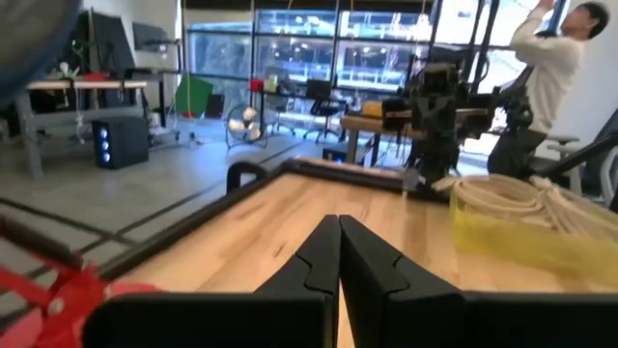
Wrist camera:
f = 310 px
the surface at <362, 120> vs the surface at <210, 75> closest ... the surface at <362, 120>
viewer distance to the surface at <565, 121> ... 11.3 feet
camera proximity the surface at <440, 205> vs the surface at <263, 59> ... the surface at <440, 205>
